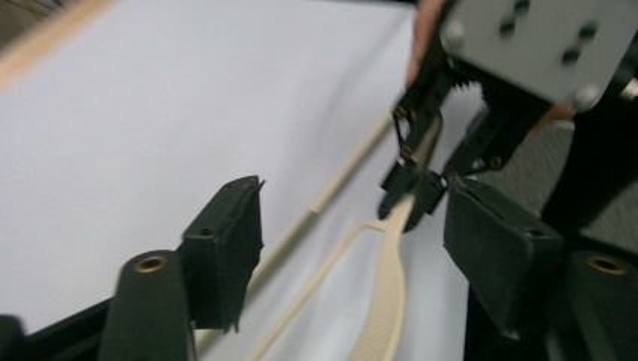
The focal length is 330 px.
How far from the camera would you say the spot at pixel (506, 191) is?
0.953m
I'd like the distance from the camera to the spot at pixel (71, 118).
0.326m
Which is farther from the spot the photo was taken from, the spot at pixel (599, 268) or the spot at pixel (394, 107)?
The spot at pixel (394, 107)
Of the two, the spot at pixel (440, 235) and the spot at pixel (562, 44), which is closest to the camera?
The spot at pixel (562, 44)
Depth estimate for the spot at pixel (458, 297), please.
0.212m
